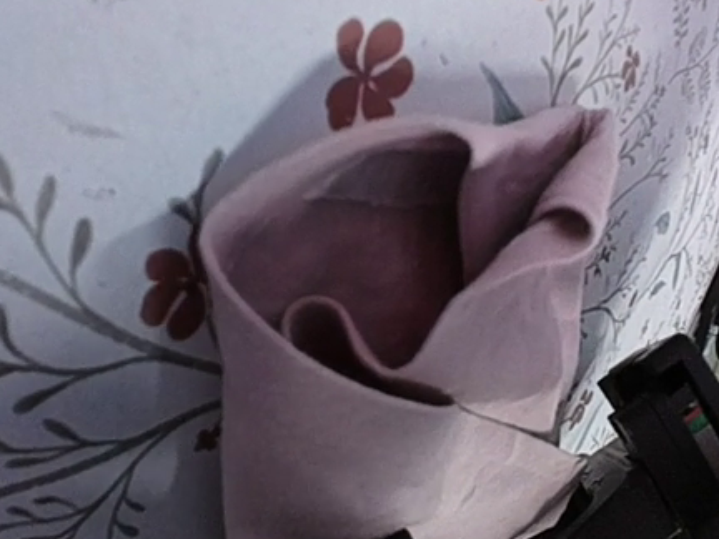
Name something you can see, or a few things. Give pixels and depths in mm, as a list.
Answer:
- underwear (388, 371): 83 mm

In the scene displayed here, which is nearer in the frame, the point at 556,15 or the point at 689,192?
the point at 556,15

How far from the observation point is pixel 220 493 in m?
0.08

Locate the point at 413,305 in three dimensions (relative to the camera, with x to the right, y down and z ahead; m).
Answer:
(0.009, 0.006, 0.091)

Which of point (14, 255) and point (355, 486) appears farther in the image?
point (355, 486)

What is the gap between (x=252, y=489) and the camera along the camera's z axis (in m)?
0.07

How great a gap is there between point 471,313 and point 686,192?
202mm

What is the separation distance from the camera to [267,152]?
0.06 m

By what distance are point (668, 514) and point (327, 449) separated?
96 millimetres

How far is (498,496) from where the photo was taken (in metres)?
0.12

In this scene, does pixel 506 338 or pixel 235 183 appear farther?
pixel 506 338

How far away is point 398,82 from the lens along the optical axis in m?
0.08

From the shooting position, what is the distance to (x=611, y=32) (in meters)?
0.12

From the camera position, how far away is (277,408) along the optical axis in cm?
6.9

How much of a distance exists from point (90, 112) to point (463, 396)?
77 mm

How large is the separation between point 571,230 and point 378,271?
0.04 meters

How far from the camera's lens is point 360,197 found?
0.08 metres

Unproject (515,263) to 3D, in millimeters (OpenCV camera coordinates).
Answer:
(25, -1, 90)
